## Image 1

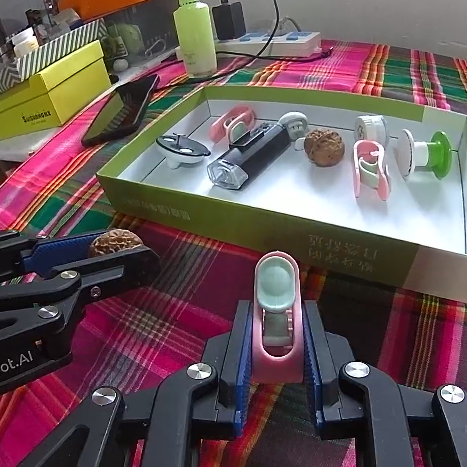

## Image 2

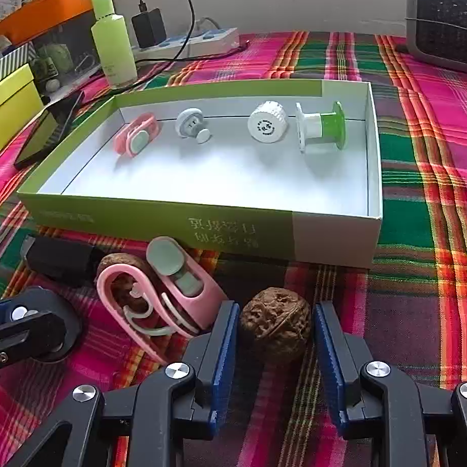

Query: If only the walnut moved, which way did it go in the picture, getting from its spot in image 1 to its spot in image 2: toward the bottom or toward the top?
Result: Toward the bottom.
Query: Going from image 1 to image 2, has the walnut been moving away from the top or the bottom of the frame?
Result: The top.
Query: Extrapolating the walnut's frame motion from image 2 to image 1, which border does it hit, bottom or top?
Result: Top.
